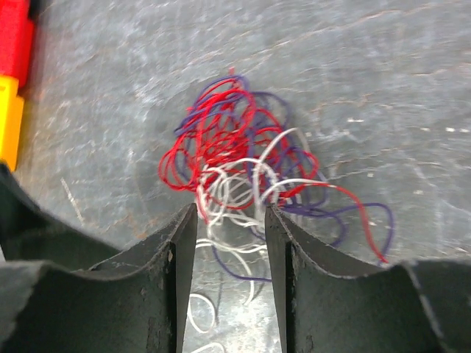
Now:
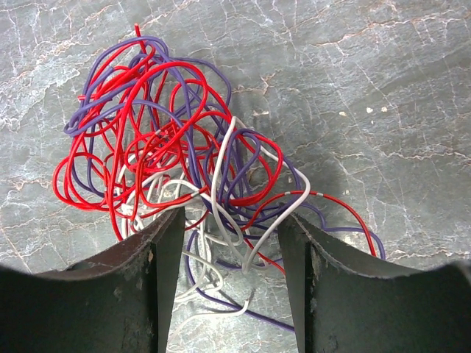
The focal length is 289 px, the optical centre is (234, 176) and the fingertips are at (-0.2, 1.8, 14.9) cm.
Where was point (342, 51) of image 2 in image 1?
[434, 81]
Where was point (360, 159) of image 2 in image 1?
[436, 168]
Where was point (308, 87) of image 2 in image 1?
[399, 106]
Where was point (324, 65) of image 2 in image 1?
[416, 91]
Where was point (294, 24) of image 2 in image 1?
[395, 57]
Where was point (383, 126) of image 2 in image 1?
[460, 143]
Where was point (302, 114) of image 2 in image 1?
[390, 125]
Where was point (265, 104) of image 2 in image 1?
[359, 114]
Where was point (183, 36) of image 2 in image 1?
[303, 57]
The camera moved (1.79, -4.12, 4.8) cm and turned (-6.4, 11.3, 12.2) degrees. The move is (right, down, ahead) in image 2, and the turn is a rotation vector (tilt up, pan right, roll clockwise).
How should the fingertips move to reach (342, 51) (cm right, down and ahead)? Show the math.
Match in image 1: (434, 81)
Lens distortion: small
Corrected for the turn = (434, 81) rotated by (6.4, -11.3, -12.2) degrees = (341, 23)
Disparity in y = 23 - 51 = -28 px
Pixels from centre = 23 - 176 = -153 px
Depth = (focal length × move down - pixels from centre × move ahead) / disparity = (289 × (-4.12) - (-153) × 4.8) / (-28) = (-1190.68 - (-734.4)) / (-28) = -456.28 / (-28) = 16.3 cm
Right of the camera ≈ 6.2 cm
Down from the camera ≈ -7.2 cm
Offset = (right, down, depth) - fingertips = (6.2, -7.2, 16.3) - (-0.2, 1.8, 14.9) = (6.4, -9.0, 1.4) cm
Would closing now pinch that exact spot? no
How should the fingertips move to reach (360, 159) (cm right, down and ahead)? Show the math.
Match in image 1: (436, 168)
Lens distortion: small
Corrected for the turn = (436, 168) rotated by (6.4, -11.3, -12.2) degrees = (355, 105)
Disparity in y = 105 - 159 = -54 px
Pixels from centre = 105 - 176 = -71 px
Depth = (focal length × move down - pixels from centre × move ahead) / disparity = (289 × (-4.12) - (-71) × 4.8) / (-54) = (-1190.68 - (-340.8)) / (-54) = -849.88 / (-54) = 15.7 cm
Right of the camera = (x - centre x) × depth / focal length = (360 - 234) × 15.7 / 289 = 6.8 cm
Down from the camera = (y - centre y) × depth / focal length = (159 - 176) × 15.7 / 289 = -0.9 cm
Offset = (right, down, depth) - fingertips = (6.8, -0.9, 15.7) - (-0.2, 1.8, 14.9) = (7.0, -2.7, 0.8) cm
Would closing now pinch that exact spot? no
